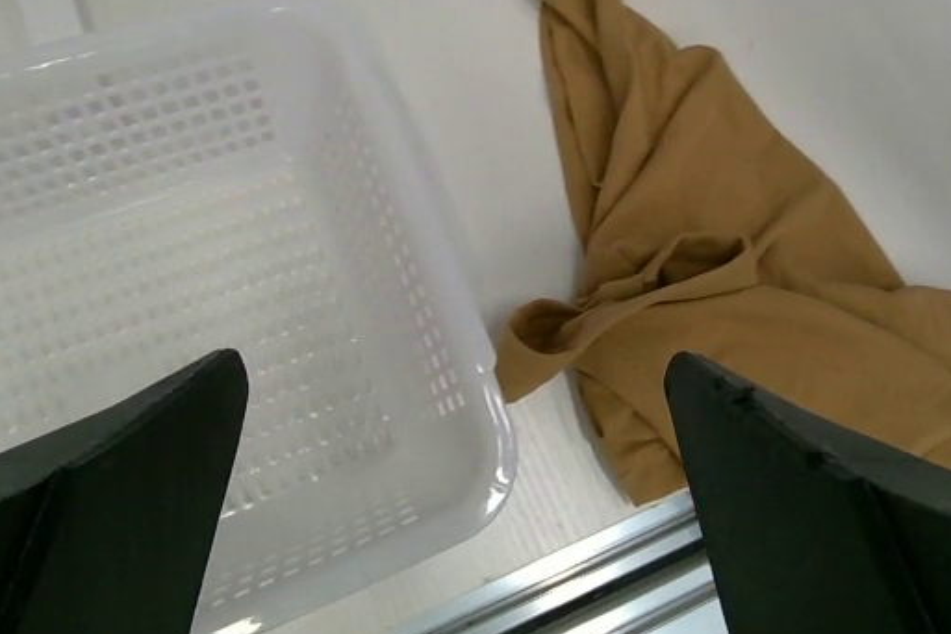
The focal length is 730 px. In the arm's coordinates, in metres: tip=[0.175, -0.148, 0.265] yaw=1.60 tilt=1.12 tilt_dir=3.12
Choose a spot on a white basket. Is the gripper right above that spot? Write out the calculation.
White basket: at (108, 210)
Spot straight below the gripper: (416, 431)
Offset right in the picture ≈ -0.174 m
Offset up in the picture ≈ 0.118 m
Picture right, in the arm's axes = (cos(yaw), sin(yaw)) = (cos(1.60), sin(1.60)) = (-0.029, 1.000)
Picture up, in the arm's axes = (-sin(yaw), cos(yaw)) = (-1.000, -0.029)
Move = offset right * picture right + offset up * picture up = -0.174 * (-0.029, 1.000) + 0.118 * (-1.000, -0.029) = (-0.113, -0.177) m
New position = tip + move = (0.175, -0.148) + (-0.113, -0.177) = (0.062, -0.325) m
Length of the move = sqrt((-0.113)^2 + (-0.177)^2) = 0.210 m
Lined up (within 0.02 m)? 0.210 >= 0.02, so no
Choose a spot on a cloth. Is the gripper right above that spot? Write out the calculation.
Cloth: at (725, 251)
Spot straight below the gripper: (416, 431)
Offset right in the picture ≈ 0.168 m
Offset up in the picture ≈ 0.099 m
Picture right, in the arm's axes = (cos(yaw), sin(yaw)) = (cos(1.60), sin(1.60)) = (-0.029, 1.000)
Picture up, in the arm's axes = (-sin(yaw), cos(yaw)) = (-1.000, -0.029)
Move = offset right * picture right + offset up * picture up = 0.168 * (-0.029, 1.000) + 0.099 * (-1.000, -0.029) = (-0.104, 0.165) m
New position = tip + move = (0.175, -0.148) + (-0.104, 0.165) = (0.071, 0.017) m
Length of the move = sqrt((-0.104)^2 + 0.165^2) = 0.195 m
Lined up (within 0.02 m)? 0.195 >= 0.02, so no
